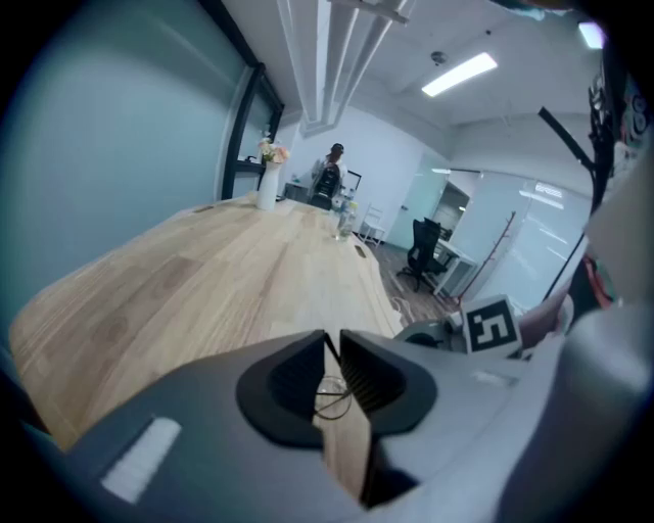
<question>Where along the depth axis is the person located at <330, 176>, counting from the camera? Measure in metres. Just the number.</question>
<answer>2.17</answer>
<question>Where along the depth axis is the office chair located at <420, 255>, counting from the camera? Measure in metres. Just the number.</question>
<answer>2.18</answer>
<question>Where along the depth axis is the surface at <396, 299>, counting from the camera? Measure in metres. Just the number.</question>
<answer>1.95</answer>
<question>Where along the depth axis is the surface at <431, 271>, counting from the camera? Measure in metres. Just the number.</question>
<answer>2.14</answer>
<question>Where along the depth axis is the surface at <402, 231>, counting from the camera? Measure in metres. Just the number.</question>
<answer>3.97</answer>
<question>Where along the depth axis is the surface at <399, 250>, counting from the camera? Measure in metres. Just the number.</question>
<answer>4.20</answer>
